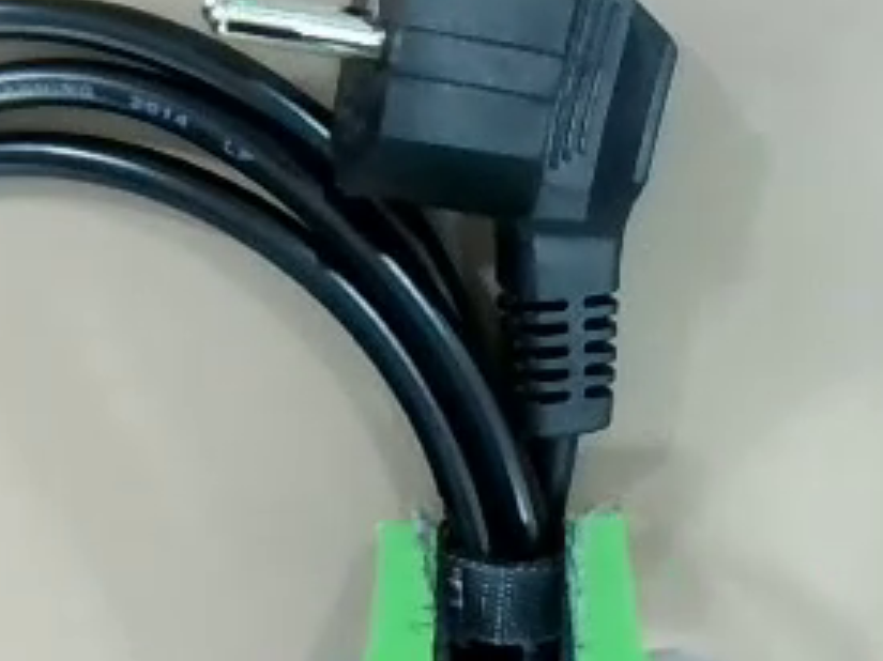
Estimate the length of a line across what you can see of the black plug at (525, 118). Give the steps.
Real size ≈ 3.3 cm
Edges: (417, 203), (652, 20)
Size in pixels = √((652 − 417)² + (203 − 20)²) = 298 px
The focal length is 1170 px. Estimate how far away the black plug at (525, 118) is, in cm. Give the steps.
Distance from the camera = focal length × real size / size in pixels = 1170 × 3.3 / 298 = 13.0 cm
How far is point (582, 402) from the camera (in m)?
0.140
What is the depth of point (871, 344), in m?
0.153
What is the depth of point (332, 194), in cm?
14.2
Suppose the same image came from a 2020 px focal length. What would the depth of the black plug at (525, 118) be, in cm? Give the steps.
Distance from the camera = focal length × real size / size in pixels = 2020 × 3.3 / 298 = 22.4 cm
